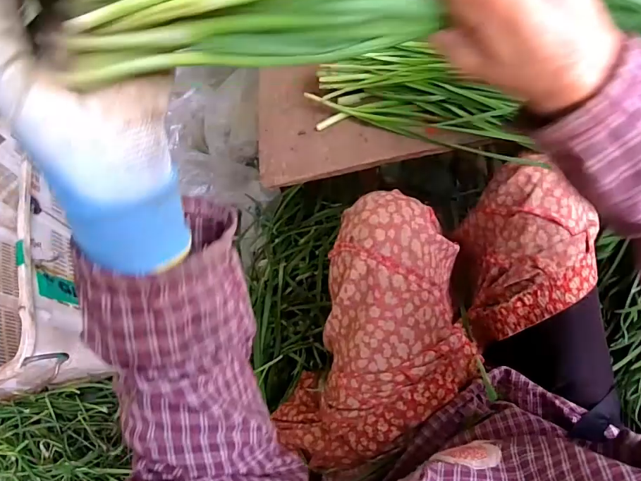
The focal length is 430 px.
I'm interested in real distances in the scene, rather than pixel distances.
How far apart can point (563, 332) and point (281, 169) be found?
1.260ft

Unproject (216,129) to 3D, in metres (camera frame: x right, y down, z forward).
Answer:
(-0.221, -0.226, 0.866)

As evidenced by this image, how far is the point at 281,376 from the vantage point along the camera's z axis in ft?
2.31

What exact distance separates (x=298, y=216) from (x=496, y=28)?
743 mm

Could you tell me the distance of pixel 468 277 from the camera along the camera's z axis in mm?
530

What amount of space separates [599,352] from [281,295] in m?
0.51

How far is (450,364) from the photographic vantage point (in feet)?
1.45

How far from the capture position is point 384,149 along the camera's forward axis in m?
0.51

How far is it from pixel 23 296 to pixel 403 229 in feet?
2.18

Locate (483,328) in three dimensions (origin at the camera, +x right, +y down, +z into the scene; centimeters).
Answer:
(19.8, 11.3, 50.4)

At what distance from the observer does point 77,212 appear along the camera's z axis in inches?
6.64

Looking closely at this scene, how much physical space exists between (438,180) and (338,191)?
20.4cm

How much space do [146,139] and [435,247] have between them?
355 millimetres

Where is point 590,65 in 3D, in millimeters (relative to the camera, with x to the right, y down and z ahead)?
(111, -72, 144)

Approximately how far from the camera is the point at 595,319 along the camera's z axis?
416 mm

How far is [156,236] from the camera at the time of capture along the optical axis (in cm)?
19.0

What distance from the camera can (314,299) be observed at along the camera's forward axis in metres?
0.73

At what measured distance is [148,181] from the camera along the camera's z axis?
0.17 m
